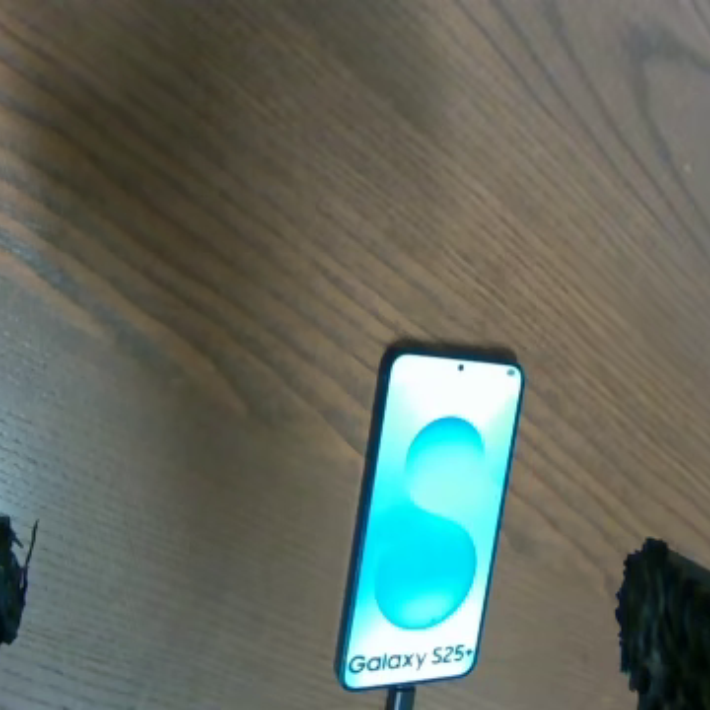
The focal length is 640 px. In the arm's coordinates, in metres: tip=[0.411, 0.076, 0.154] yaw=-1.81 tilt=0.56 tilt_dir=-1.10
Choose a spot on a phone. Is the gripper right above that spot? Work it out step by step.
Phone: pixel (448, 393)
Spot straight below the gripper: (130, 405)
Gap right in the picture ≈ 0.138 m
Gap up in the picture ≈ -0.002 m
Picture right, in the arm's axes = (cos(yaw), sin(yaw)) = (cos(-1.81), sin(-1.81)) = (-0.237, -0.972)
Picture up, in the arm's axes = (-sin(yaw), cos(yaw)) = (0.972, -0.237)
Move = gap right × picture right + gap up × picture up = 0.138 × (-0.237, -0.972) + (-0.002) × (0.972, -0.237) = (-0.035, -0.134) m
Target = tip + move = (0.411, 0.076) + (-0.035, -0.134) = (0.376, -0.058) m
Distance to move = √((-0.035)² + (-0.134)²) = 0.138 m
Lined up (within 0.02 m)? 0.138 ≥ 0.02, so no
